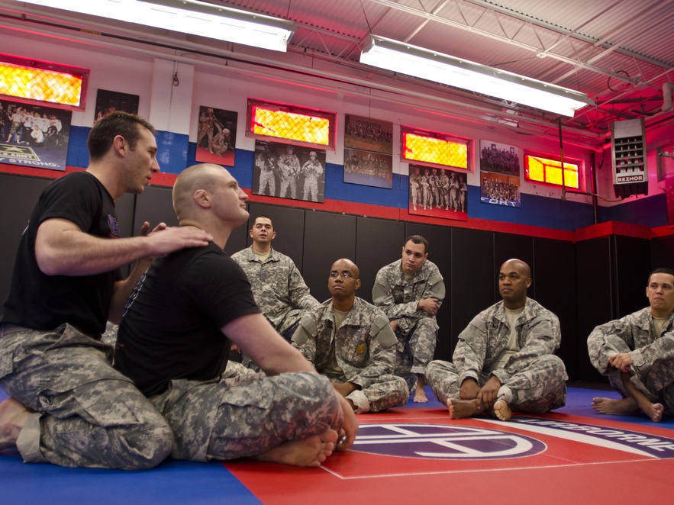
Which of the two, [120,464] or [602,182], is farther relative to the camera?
[602,182]

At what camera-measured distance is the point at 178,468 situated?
1.69 m

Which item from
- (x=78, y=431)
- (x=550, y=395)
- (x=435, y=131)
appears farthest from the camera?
(x=435, y=131)

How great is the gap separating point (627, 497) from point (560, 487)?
0.18 metres

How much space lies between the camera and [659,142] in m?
9.09

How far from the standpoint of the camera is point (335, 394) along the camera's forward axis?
1.72 m

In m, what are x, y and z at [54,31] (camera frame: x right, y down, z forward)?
(-3.52, -2.76, 6.45)

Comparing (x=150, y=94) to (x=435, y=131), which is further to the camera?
(x=435, y=131)

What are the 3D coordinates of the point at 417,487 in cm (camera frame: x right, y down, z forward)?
(24, 71, 156)

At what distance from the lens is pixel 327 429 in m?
1.75

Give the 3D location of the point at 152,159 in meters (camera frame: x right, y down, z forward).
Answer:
(-0.79, -0.40, 2.22)

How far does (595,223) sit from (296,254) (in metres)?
5.61

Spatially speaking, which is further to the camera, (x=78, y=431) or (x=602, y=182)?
(x=602, y=182)

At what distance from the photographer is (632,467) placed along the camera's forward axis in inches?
76.6

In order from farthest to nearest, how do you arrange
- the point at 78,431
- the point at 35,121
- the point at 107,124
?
1. the point at 35,121
2. the point at 107,124
3. the point at 78,431

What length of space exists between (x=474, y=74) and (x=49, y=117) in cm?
526

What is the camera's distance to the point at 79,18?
6.62 meters

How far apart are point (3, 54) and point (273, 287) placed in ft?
15.2

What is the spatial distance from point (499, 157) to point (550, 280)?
2239 mm

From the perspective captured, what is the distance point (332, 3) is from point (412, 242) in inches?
134

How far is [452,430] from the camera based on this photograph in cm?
274

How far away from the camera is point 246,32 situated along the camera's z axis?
5.56 m

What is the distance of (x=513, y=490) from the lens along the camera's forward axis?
5.08ft
